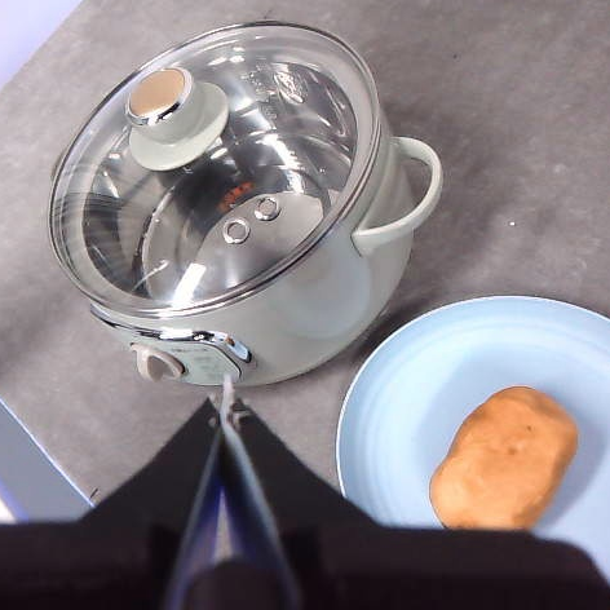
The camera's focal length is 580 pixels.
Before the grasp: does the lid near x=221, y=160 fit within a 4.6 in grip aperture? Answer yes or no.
No
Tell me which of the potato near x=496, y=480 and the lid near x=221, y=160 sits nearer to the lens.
The potato
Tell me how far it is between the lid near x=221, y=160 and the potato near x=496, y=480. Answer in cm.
31.3 cm
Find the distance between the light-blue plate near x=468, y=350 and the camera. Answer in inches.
15.2 in
